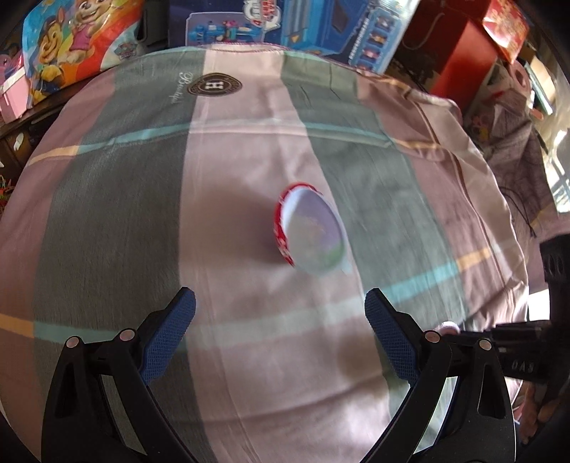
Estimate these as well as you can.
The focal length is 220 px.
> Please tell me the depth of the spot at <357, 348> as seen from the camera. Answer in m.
0.136 m
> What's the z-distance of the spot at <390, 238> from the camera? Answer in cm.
19.0 cm
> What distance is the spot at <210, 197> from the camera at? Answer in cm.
17.0 cm
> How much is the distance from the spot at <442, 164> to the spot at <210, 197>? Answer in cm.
37.7 cm
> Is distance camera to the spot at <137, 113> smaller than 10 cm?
nope
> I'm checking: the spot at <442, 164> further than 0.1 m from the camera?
yep
